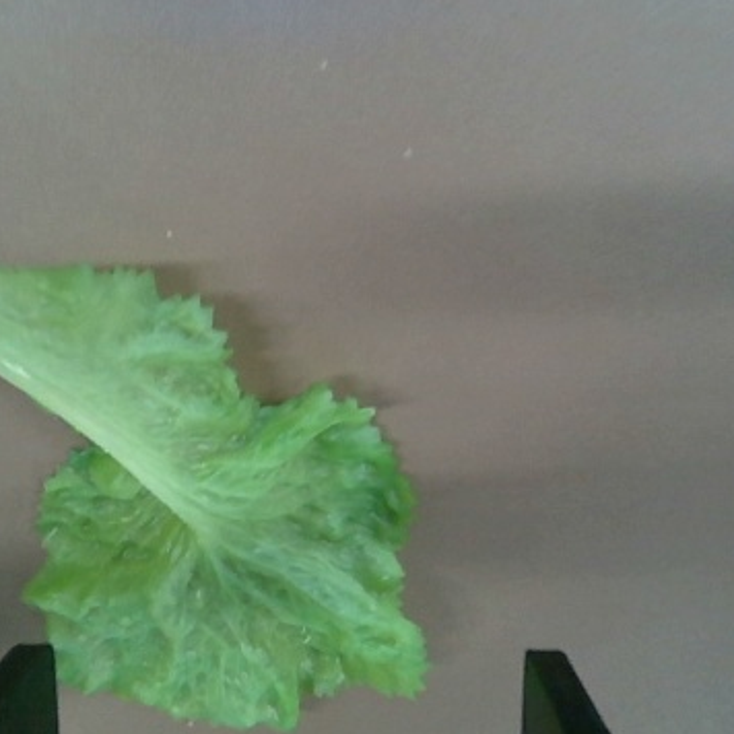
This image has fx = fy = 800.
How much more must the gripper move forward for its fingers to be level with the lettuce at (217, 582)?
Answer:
I'd say 5.6 cm.
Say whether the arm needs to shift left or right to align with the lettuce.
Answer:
Left.
